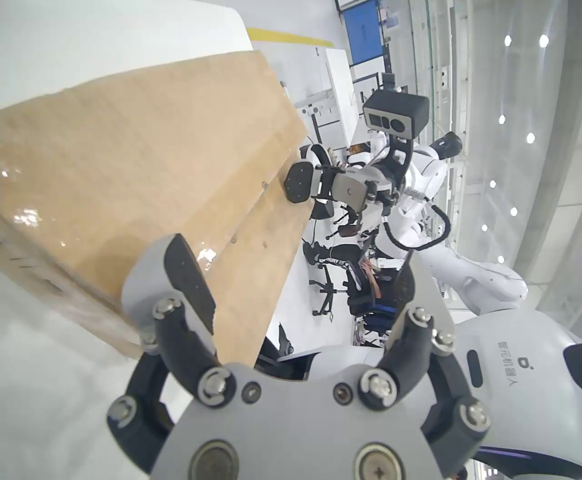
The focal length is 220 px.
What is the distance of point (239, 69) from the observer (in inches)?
8.65

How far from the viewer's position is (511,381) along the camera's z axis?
32.6 cm

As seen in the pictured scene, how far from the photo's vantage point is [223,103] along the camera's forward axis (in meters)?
0.19

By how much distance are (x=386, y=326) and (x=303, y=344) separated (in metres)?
0.97

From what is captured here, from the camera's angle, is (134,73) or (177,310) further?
(134,73)

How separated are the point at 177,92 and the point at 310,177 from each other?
18.1 centimetres

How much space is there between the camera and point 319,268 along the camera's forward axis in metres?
2.63

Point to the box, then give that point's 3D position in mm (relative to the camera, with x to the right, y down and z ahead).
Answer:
[137, 159], at (-95, -48, 124)

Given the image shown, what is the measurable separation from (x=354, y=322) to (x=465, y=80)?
5944mm

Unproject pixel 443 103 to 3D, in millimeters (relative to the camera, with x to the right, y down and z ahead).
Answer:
(3647, -3426, 5200)

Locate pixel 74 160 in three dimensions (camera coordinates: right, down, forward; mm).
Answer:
(-107, -38, 98)

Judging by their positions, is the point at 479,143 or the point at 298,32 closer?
the point at 298,32

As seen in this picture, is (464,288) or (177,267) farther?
(464,288)

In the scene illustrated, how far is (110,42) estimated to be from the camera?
0.802 ft

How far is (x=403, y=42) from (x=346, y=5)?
5.088 ft

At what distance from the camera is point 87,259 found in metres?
0.10

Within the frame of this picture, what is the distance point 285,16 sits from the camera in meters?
2.35

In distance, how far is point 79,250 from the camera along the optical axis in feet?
0.32
